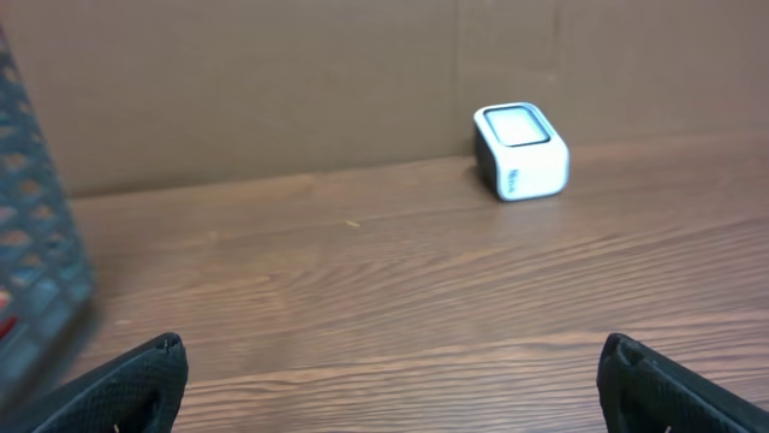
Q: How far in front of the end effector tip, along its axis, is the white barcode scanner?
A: 38.9 cm or so.
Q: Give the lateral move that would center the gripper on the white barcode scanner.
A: Should be 16.4 cm right.
